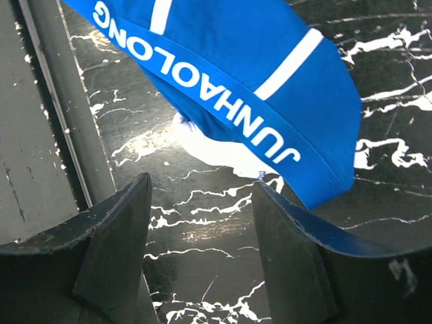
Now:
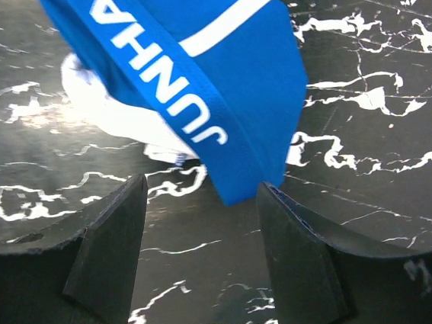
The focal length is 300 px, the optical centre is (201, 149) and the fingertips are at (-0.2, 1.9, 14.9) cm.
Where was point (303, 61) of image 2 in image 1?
[356, 79]
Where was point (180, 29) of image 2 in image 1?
[253, 82]
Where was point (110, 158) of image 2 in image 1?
[207, 179]
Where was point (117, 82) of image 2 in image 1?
[211, 127]
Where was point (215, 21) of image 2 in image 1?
[278, 69]
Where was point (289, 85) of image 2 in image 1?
[343, 104]
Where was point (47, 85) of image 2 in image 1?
[158, 131]
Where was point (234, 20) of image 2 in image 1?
[293, 65]
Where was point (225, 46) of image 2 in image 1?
[288, 85]
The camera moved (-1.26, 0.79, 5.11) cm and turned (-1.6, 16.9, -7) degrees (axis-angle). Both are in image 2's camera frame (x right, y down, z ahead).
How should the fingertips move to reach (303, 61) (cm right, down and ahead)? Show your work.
Match in image 1: (356, 79)
Lens distortion: small
Corrected for the turn = (356, 79) rotated by (1.6, -16.9, 7) degrees = (264, 90)
Shift in x = 264 - 303 = -39 px
Pixels from centre = 264 - 201 = 63 px
Depth = (focal length * move right - pixels from centre * move ahead) / shift = (300 * (-1.26) - 63 * 5.11) / (-39) = (-378 - 321.93) / (-39) = -699.93 / (-39) = 17.9 cm
Right of the camera = (x - centre x) * depth / focal length = (303 - 201) * 17.9 / 300 = 6.1 cm
Down from the camera = (y - centre y) * depth / focal length = (61 - 149) * 17.9 / 300 = -5.3 cm
Offset = (right, down, depth) - fingertips = (6.1, -5.3, 17.9) - (-0.2, 1.9, 14.9) = (6.3, -7.2, 3.0) cm
Would the fingertips close on that exact spot? no
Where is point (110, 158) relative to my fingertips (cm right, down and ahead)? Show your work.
Match in image 1: (207, 179)
Lens distortion: small
Corrected for the turn = (207, 179) rotated by (1.6, -16.9, 7) degrees = (113, 167)
Shift in y = 167 - 158 = 9 px, too small to triangulate
Estimated depth ~ 18.6 cm
Right of the camera = (x - centre x) * depth / focal length = (110 - 201) * 18.6 / 300 = -5.6 cm
Down from the camera = (y - centre y) * depth / focal length = (158 - 149) * 18.6 / 300 = 0.6 cm
Offset = (right, down, depth) - fingertips = (-5.6, 0.6, 18.6) - (-0.2, 1.9, 14.9) = (-5.4, -1.3, 3.7) cm
Would the fingertips close on that exact spot? no
